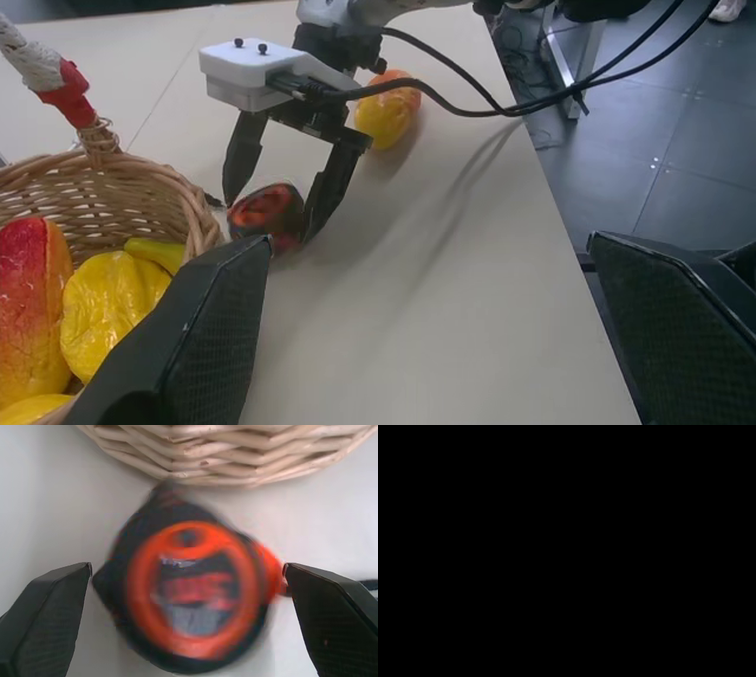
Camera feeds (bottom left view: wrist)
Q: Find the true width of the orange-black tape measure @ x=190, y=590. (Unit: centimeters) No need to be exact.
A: I'd estimate 5 cm.
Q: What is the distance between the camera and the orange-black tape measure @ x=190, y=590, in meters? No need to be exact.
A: Its depth is about 0.08 m.
